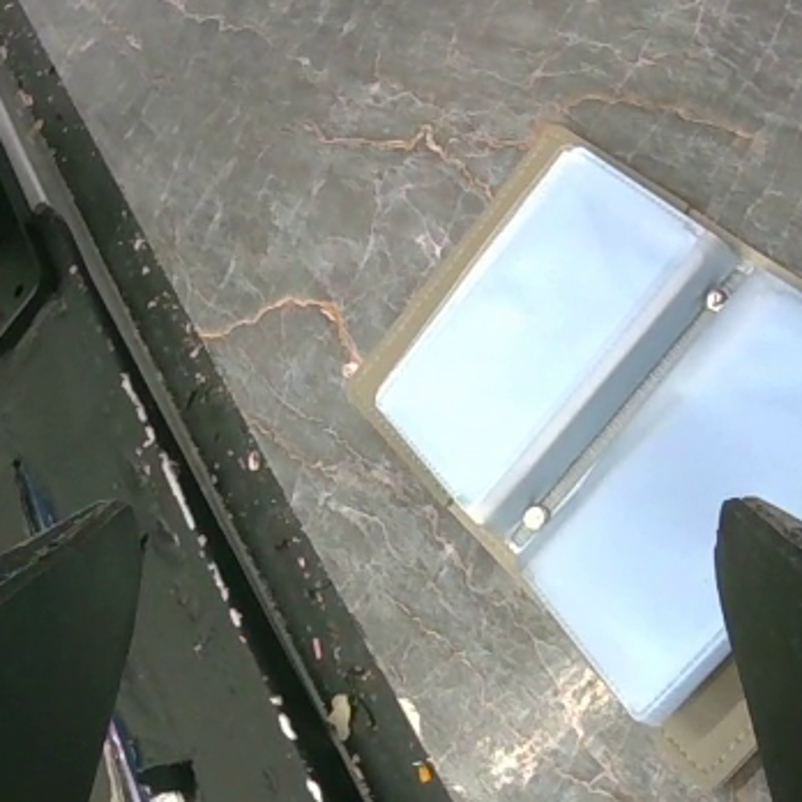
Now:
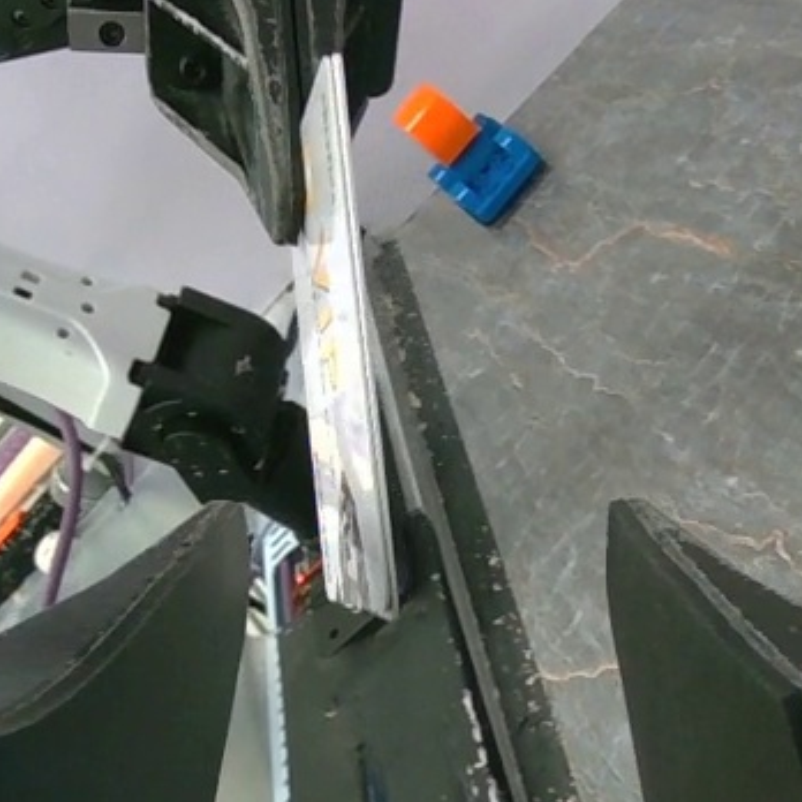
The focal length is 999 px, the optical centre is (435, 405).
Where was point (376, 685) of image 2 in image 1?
[24, 398]
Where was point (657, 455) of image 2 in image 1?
[295, 81]
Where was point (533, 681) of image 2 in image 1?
[196, 351]
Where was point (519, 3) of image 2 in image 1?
out of view
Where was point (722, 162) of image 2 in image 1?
out of view
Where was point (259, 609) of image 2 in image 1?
out of view
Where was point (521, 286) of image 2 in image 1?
out of view
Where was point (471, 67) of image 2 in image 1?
out of view
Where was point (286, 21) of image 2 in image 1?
moved
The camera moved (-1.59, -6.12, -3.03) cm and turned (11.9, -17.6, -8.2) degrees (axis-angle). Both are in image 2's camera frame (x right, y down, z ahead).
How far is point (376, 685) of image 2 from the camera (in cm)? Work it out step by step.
In image 1: (24, 398)
Lens distortion: small
With the camera's turn undone = (24, 398) rotated by (-11.9, 17.6, 8.2) degrees = (339, 567)
Shift in y = 567 − 685 = -118 px
Pixels from centre = 567 − 405 = 162 px
Depth = (focal length × move down − pixels from centre × move ahead) / shift = (999 × (-6.12) − 162 × (-3.03)) / (-118) = (-6113.88 − (-490.86)) / (-118) = -5623.02 / (-118) = 47.7 cm
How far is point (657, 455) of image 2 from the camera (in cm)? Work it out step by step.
In image 1: (295, 81)
Lens distortion: small
With the camera's turn undone = (295, 81) rotated by (-11.9, 17.6, 8.2) degrees = (636, 303)
Shift in y = 303 − 455 = -152 px
Pixels from centre = 303 − 405 = -102 px
Depth = (focal length × move down − pixels from centre × move ahead) / shift = (999 × (-6.12) − (-102) × (-3.03)) / (-152) = (-6113.88 − 309.06) / (-152) = -6422.94 / (-152) = 42.3 cm
